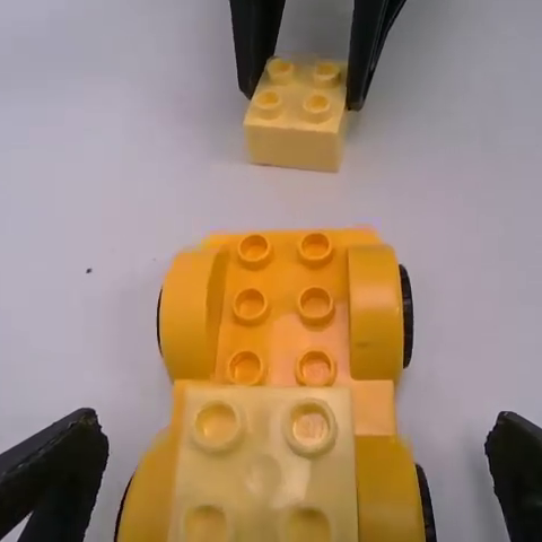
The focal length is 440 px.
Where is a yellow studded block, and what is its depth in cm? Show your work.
Position in the image: (296, 115)
Endpoints: (290, 166), (300, 62)
Apparent size = sqrt((300 - 290)**2 + (166 - 62)**2) = 104 px
Real size ~ 3.7 cm
Depth = focal length * real size / apparent size = 440 * 3.7 / 104 = 15.7 cm
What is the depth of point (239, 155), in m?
0.166
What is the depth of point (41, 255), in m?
0.153
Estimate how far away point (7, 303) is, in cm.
14.5
